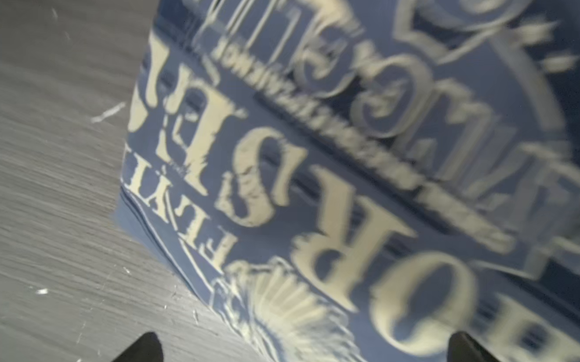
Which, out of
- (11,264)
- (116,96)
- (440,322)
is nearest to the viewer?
(440,322)

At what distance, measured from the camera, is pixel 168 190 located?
0.135 m

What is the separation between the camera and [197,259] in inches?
5.42

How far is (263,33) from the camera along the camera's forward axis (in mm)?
112

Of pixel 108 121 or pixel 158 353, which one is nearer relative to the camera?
pixel 158 353

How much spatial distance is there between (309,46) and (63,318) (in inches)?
8.63

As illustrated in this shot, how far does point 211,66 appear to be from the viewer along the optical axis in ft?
0.390

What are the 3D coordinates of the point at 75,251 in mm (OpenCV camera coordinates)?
(-129, 40, 191)

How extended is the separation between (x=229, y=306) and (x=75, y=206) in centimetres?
11.6

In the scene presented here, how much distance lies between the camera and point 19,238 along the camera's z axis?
0.198 meters

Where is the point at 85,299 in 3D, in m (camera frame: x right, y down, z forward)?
(-0.126, 0.069, 0.195)

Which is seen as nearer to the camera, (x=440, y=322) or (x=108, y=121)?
(x=440, y=322)

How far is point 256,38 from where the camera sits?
113 mm

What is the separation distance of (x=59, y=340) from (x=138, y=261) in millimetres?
82

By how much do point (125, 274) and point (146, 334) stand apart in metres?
0.119

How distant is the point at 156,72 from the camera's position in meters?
0.129

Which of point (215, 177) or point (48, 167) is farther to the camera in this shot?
point (48, 167)

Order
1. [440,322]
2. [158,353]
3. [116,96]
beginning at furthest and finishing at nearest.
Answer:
1. [116,96]
2. [440,322]
3. [158,353]

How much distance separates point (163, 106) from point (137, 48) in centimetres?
5.5

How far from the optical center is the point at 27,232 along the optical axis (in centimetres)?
19.6

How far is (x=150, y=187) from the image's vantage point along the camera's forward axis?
0.458 feet

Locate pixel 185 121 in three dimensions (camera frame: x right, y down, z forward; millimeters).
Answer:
(-43, -23, 127)

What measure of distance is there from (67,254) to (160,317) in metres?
0.068
